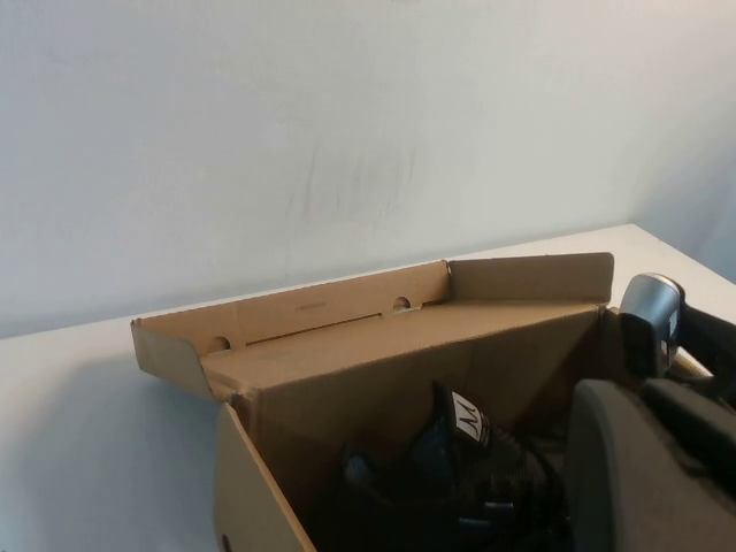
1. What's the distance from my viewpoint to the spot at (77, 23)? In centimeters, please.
around 50.8 centimeters
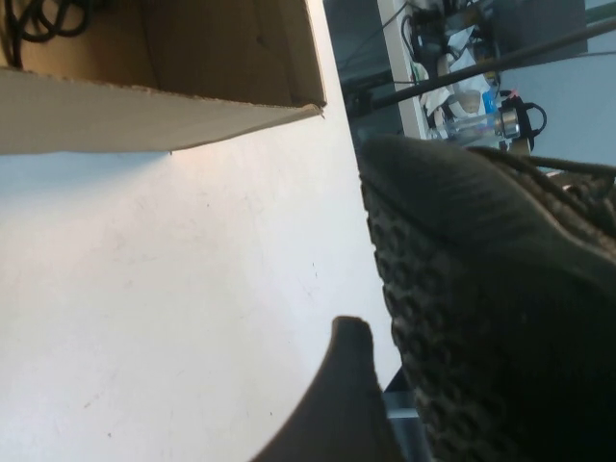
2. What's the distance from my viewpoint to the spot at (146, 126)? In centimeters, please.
around 28.7 centimeters
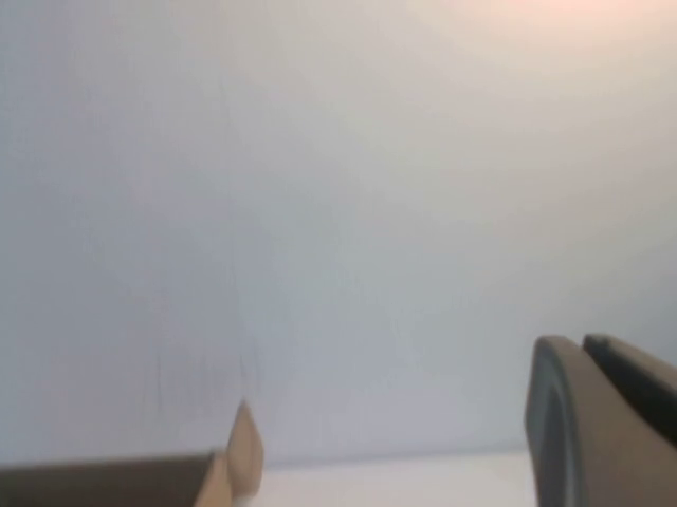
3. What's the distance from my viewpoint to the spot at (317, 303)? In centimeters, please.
around 76.6 centimeters
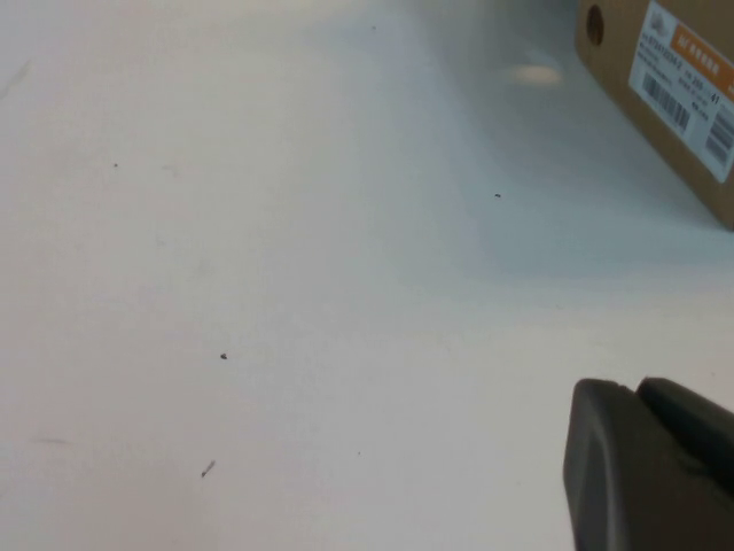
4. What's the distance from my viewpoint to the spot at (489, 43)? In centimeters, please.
around 49.3 centimeters
